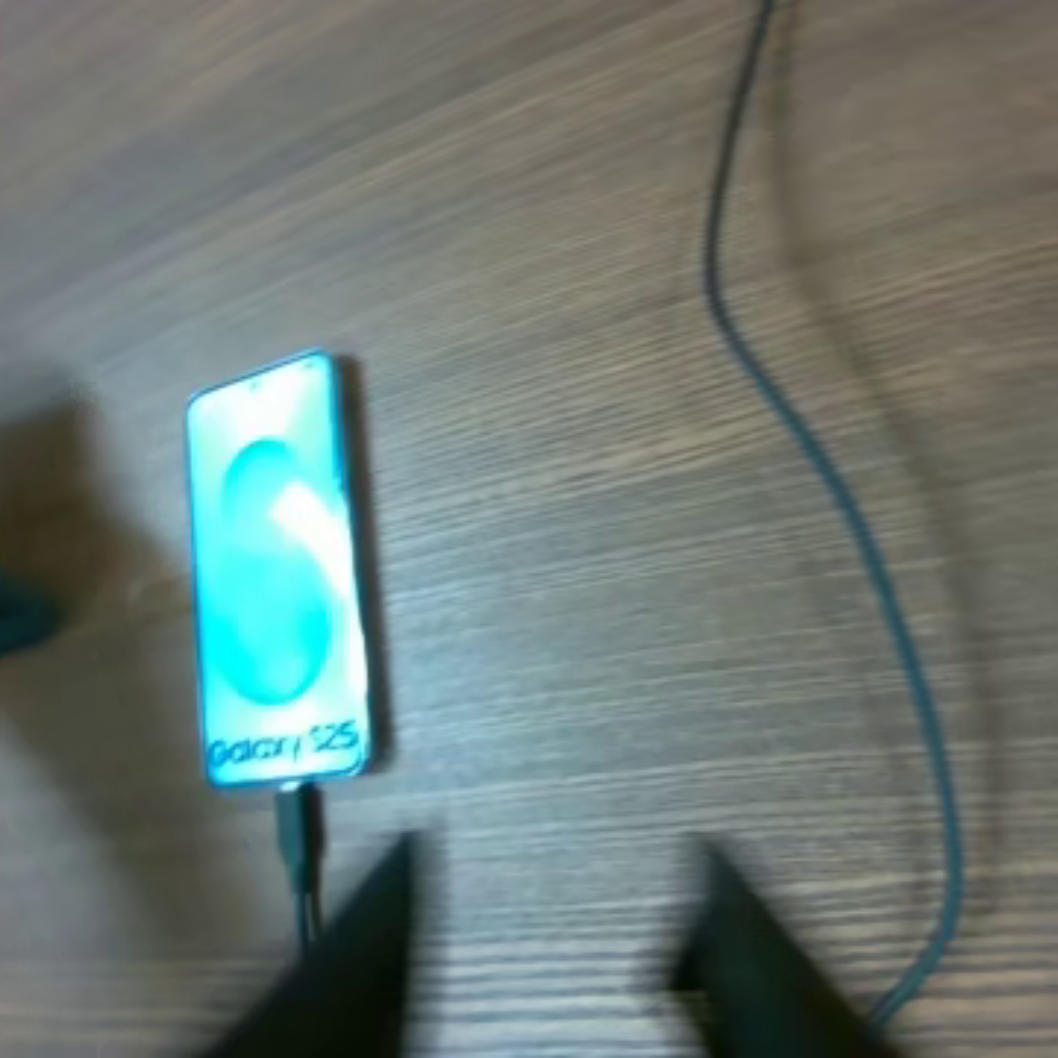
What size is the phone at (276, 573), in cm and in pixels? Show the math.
Actual size ≈ 14.3 cm
Edges: (262, 372), (291, 779)
Apparent size = √((291 − 262)² + (779 − 372)²) = 408 px
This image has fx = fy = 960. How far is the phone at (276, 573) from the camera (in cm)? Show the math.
Distance from the camera = focal length × actual size ÷ apparent size = 960 × 14.3 ÷ 408 = 33.6 cm
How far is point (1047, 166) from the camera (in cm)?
25.0
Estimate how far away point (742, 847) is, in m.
0.258
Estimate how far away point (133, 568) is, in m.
0.366
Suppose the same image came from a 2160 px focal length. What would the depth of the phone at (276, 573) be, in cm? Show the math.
Distance from the camera = focal length × actual size ÷ apparent size = 2160 × 14.3 ÷ 408 = 75.7 cm
